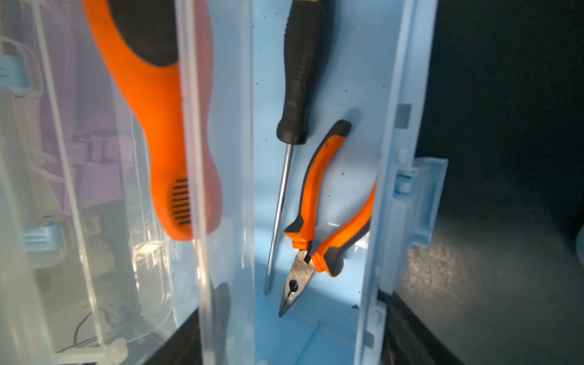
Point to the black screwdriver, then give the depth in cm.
(297, 78), 13.8 cm

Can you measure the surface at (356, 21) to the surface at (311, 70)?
roughly 3.9 cm

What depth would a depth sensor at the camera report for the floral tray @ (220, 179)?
not in frame

